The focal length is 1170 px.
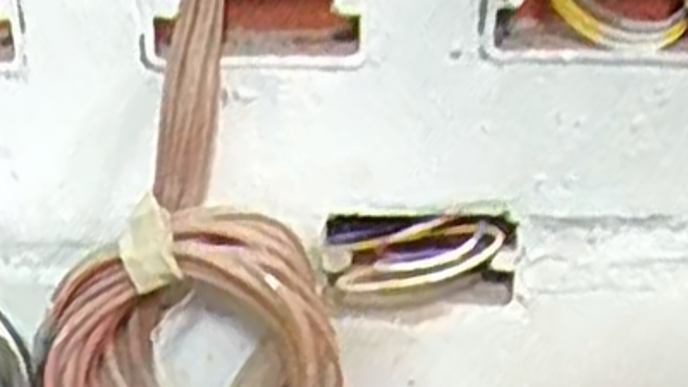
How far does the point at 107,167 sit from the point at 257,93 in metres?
0.084

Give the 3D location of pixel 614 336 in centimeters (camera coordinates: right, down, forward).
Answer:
(14.1, 7.5, 61.9)

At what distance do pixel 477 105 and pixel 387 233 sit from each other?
8.3 cm

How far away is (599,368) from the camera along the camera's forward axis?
629 mm

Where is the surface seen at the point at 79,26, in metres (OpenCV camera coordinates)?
(-0.121, -0.077, 0.533)

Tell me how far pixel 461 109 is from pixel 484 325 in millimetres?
128

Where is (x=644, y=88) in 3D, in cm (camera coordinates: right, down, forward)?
(13.9, -4.8, 55.3)

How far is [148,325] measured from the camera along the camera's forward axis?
58.2 centimetres

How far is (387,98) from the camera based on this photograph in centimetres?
55.6

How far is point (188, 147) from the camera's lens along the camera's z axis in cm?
55.2

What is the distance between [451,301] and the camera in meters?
0.607

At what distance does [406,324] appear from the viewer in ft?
2.008

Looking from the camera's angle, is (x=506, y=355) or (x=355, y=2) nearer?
(x=355, y=2)

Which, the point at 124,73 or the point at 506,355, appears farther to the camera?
the point at 506,355

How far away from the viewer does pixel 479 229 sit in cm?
59.2

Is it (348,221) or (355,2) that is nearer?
(355,2)

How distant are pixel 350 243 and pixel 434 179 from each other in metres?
0.055

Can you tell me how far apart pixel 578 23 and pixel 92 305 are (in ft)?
0.871

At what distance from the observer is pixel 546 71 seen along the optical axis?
1.790 ft

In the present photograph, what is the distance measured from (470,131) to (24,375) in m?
0.249

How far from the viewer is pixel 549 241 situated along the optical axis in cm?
59.4
